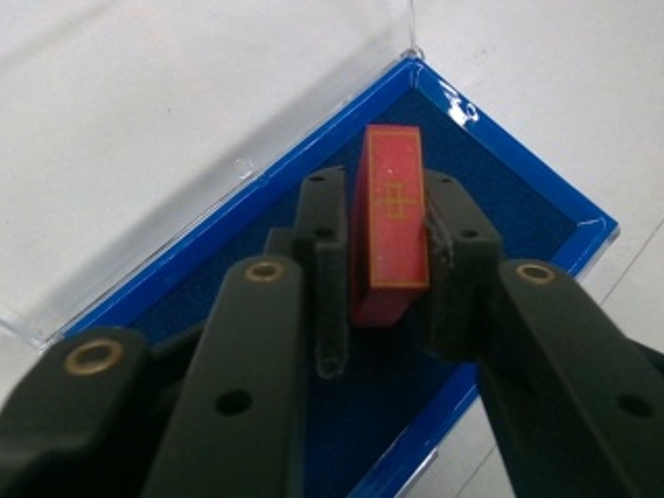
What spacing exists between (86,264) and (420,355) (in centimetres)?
9.9

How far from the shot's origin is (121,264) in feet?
0.440

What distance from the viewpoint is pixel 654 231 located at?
0.480 ft

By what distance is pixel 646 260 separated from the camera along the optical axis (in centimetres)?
14.2

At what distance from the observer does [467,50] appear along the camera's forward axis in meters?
0.167

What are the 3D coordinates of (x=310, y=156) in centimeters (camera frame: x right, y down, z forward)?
(-0.6, -2.7, 13.0)

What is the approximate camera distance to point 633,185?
5.97 inches

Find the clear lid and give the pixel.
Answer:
(113, 133)

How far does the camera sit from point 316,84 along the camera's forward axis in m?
0.159

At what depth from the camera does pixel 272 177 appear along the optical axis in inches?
4.94

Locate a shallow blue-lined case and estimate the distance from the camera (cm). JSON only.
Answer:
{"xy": [538, 223], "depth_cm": 12.9}

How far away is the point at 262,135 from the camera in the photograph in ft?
0.494

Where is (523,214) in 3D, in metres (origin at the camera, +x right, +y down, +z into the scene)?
(0.056, -0.010, 0.130)

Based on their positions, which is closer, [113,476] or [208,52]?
[113,476]

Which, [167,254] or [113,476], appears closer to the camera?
[113,476]

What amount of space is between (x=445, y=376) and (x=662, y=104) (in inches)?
5.46

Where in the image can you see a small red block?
[391,223]

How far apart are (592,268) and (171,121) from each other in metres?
0.145

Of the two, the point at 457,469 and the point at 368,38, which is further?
the point at 368,38

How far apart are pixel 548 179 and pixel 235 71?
11.0 cm
